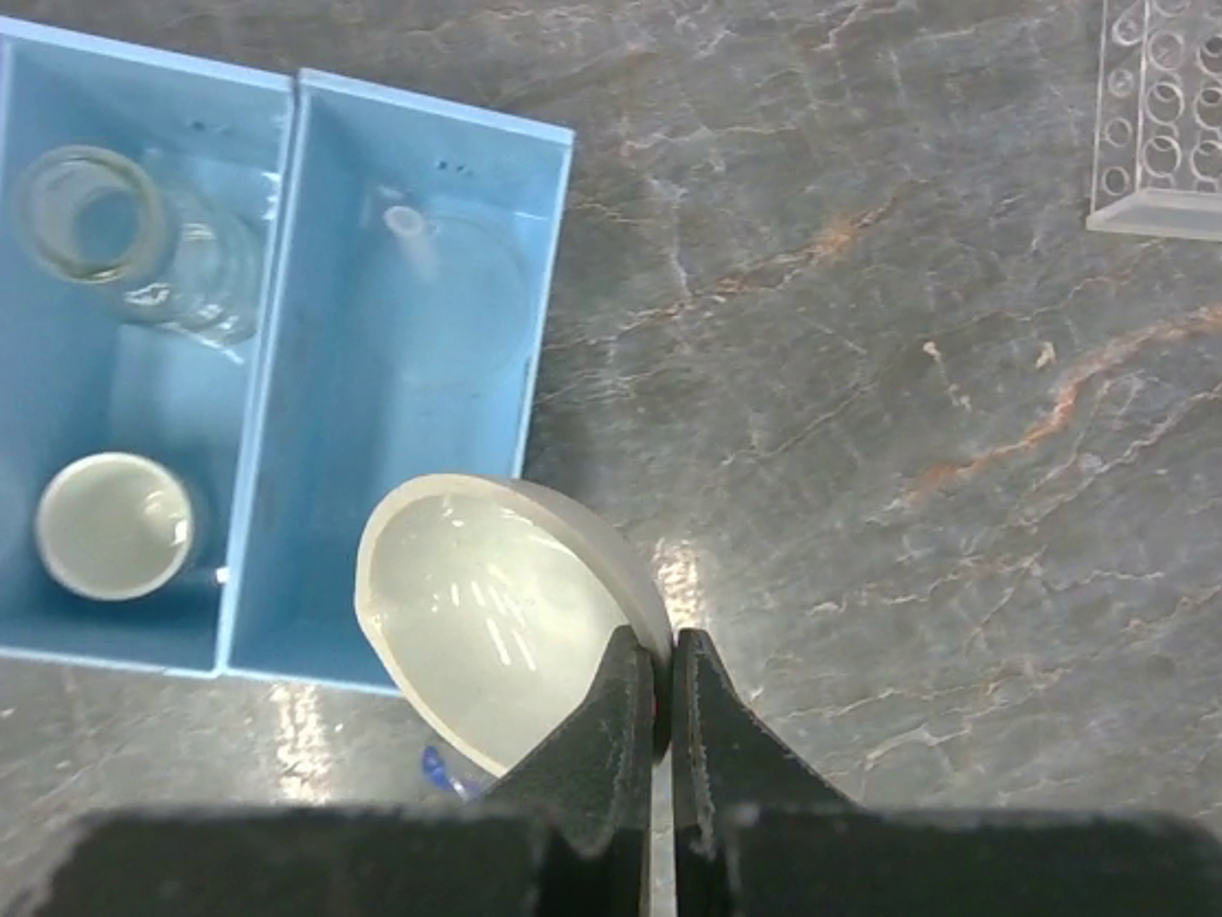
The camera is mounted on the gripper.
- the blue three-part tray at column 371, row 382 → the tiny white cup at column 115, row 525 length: 93 mm
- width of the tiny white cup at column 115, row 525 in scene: 46 mm
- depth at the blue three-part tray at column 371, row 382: 307 mm
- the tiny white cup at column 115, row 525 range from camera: 266 mm
